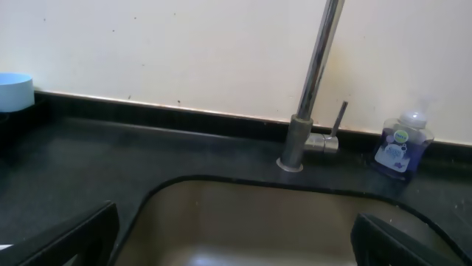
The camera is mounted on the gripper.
Query: The soap bottle near x=407, y=137: how long? Answer in a sentence.
Result: Physically, the soap bottle near x=407, y=137 is about 12.5 cm in length.
